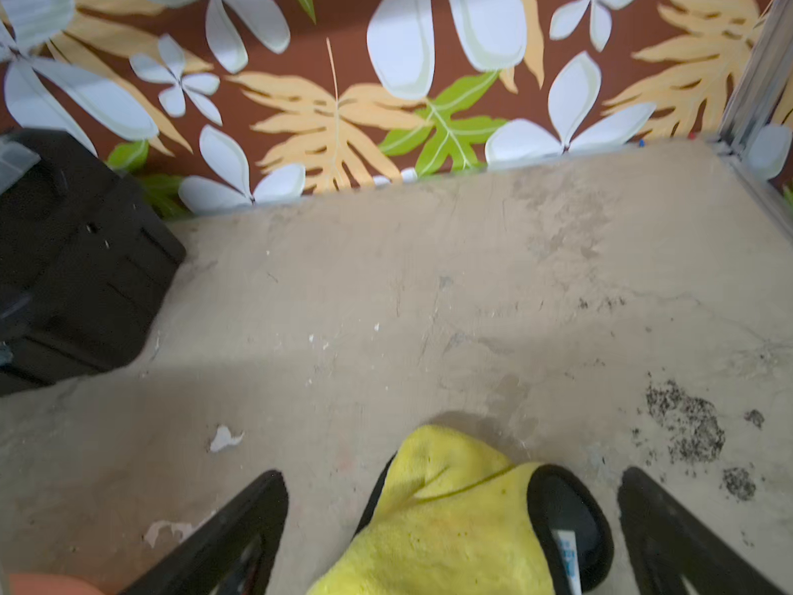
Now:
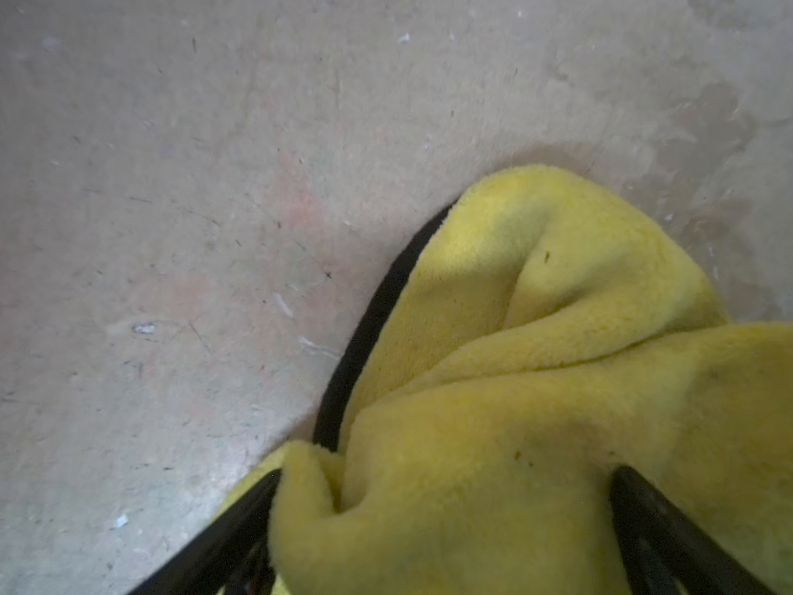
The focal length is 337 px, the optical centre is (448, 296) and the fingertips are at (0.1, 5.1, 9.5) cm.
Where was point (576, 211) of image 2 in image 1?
[438, 440]
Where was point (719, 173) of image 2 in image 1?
[518, 409]
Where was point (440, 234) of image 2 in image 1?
[394, 460]
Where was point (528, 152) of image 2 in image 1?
[434, 419]
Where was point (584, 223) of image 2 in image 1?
[442, 444]
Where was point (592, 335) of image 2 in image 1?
[449, 485]
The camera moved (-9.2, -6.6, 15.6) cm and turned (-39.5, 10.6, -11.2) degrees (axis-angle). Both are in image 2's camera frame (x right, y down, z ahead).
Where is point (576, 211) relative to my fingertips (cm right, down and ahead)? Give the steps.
Same point in image 1: (438, 440)
Lens distortion: small
Corrected for the turn = (438, 440) rotated by (39.5, -10.6, 11.2) degrees = (370, 187)
Shift in x = 370 − 576 = -206 px
Pixels from centre = 370 − 448 = -78 px
Depth = (focal length × move right − pixels from centre × move ahead) / shift = (337 × (-9.2) − (-78) × 15.6) / (-206) = (-3100.4 − (-1216.8)) / (-206) = -1883.6 / (-206) = 9.1 cm
Right of the camera ≈ 3.5 cm
Down from the camera ≈ -2.1 cm
From the fingertips = (right, down, depth) − fingertips = (3.5, -2.1, 9.1) − (0.1, 5.1, 9.5) = (3.4, -7.2, -0.4) cm
Would closing now pinch that exact spot? no
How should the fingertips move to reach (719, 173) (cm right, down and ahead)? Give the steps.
Same point in image 1: (518, 409)
Lens distortion: small
Corrected for the turn = (518, 409) rotated by (39.5, -10.6, 11.2) degrees = (453, 173)
Shift in x = 453 − 719 = -266 px
Pixels from centre = 453 − 448 = 5 px
Depth = (focal length × move right − pixels from centre × move ahead) / shift = (337 × (-9.2) − 5 × 15.6) / (-266) = (-3100.4 − 78) / (-266) = -3178.4 / (-266) = 11.9 cm
Right of the camera ≈ 9.6 cm
Down from the camera ≈ -4.1 cm
From the fingertips = (right, down, depth) − fingertips = (9.6, -4.1, 11.9) − (0.1, 5.1, 9.5) = (9.5, -9.2, 2.4) cm
Would closing now pinch that exact spot? no
